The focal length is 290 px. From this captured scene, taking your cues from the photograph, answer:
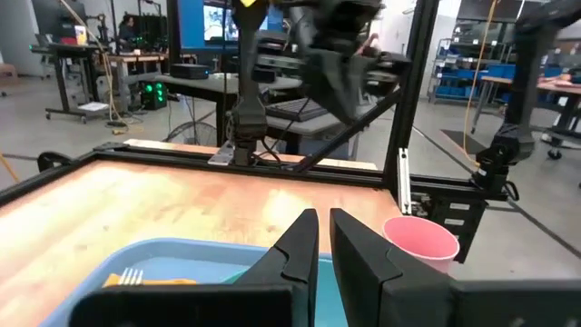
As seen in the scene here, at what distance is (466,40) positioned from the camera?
16.913ft

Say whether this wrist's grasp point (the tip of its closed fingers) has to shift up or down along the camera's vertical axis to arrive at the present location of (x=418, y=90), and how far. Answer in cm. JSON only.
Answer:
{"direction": "up", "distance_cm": 18.8}

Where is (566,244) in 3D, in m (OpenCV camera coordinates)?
(2.185, 0.623, 2.327)

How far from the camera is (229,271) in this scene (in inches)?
16.14

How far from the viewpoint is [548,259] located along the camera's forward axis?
2.125 meters

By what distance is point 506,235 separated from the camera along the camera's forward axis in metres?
2.387

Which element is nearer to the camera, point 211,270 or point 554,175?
point 211,270

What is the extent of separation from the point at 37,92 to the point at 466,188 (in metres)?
6.834

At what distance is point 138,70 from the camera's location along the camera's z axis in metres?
5.094

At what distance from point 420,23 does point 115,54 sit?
5015mm

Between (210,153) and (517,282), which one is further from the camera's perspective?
(210,153)

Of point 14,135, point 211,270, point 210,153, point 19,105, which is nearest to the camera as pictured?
point 211,270

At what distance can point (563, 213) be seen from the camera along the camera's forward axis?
9.314 ft

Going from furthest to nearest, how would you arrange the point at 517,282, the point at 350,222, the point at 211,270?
the point at 211,270 > the point at 350,222 > the point at 517,282

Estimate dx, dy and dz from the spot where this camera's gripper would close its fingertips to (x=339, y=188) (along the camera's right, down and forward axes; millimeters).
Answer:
(104, 33, 602)

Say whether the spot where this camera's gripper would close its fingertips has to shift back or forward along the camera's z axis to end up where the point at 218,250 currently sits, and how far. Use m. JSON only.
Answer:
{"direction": "forward", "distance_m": 0.313}

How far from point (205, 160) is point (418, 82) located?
1.775ft

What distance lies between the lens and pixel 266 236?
1.641ft

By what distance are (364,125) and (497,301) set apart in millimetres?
667

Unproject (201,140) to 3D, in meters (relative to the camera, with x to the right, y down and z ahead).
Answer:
(-0.504, -0.146, 1.613)

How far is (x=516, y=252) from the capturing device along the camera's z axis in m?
2.163

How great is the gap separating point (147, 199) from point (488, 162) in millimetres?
787

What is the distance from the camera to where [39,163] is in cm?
67.3

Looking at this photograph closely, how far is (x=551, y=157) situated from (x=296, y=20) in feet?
19.347

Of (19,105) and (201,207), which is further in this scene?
(19,105)

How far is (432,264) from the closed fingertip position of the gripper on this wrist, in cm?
24.9

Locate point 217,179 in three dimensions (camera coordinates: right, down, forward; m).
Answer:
(-0.180, 0.030, 0.701)
